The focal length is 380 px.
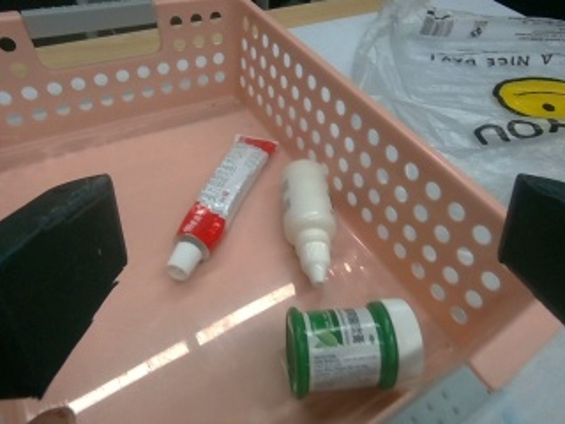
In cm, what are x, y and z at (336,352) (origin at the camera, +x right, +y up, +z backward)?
(2.2, -5.8, -15.8)

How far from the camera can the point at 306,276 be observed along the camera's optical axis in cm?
22.2

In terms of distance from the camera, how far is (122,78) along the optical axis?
282mm

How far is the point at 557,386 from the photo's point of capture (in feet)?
0.621

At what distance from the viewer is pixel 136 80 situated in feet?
0.945

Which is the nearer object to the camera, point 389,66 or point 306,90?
point 306,90

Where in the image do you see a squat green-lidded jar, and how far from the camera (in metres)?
(352, 347), 0.159 metres

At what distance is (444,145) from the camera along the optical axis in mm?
310

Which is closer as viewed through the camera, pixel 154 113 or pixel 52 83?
pixel 52 83

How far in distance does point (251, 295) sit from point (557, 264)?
0.526 feet

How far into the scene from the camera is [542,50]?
1.434 feet

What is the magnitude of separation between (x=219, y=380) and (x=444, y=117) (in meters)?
0.282

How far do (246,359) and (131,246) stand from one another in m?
0.096

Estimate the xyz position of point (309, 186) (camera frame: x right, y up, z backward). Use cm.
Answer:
(1.6, 1.5, -22.8)

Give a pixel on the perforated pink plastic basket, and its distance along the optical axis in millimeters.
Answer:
(414, 186), 191 millimeters

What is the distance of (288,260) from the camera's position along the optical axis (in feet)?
0.750

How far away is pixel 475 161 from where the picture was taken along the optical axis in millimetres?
302

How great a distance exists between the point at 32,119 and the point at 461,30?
0.440 m

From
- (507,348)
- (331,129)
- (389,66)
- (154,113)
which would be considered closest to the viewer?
(507,348)
